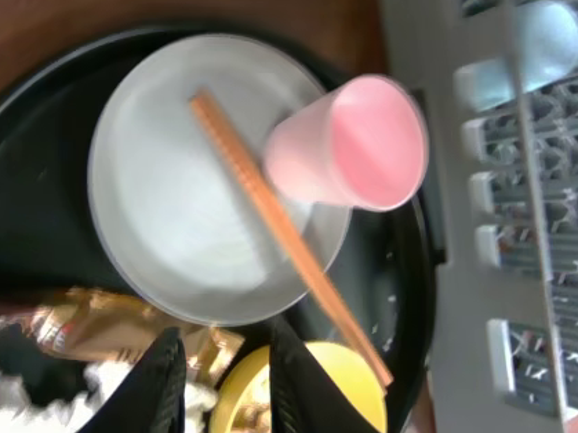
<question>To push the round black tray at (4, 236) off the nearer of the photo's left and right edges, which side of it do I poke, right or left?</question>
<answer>Right.</answer>
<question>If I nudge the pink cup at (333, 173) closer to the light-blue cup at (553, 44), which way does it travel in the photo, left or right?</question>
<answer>Right.</answer>
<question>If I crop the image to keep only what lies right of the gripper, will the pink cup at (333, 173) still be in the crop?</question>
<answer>Yes.</answer>
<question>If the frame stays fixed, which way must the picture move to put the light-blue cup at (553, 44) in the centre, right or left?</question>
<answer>Left.</answer>
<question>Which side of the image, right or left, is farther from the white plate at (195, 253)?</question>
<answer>Right.</answer>
